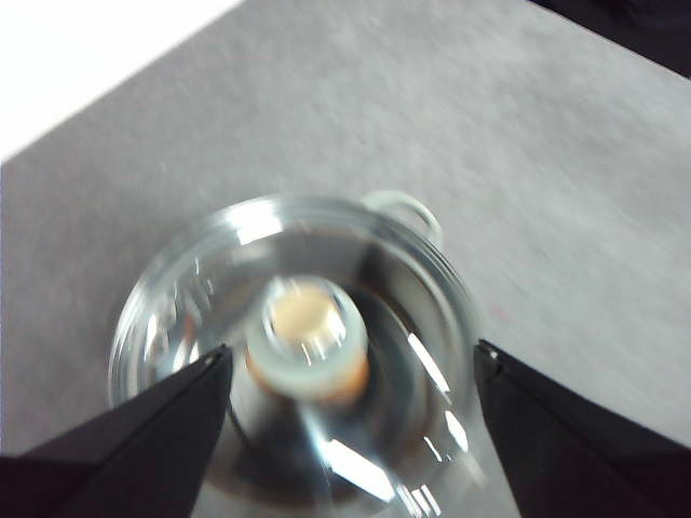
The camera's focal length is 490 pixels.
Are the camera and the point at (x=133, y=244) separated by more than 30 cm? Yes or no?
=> yes
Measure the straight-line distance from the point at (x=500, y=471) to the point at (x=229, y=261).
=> ~29.2 cm
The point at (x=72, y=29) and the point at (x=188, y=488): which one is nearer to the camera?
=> the point at (x=188, y=488)
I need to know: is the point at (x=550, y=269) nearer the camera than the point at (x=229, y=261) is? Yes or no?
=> no
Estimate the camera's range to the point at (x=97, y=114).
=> ~58.9 cm
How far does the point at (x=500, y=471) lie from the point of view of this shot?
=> ~42.7 cm
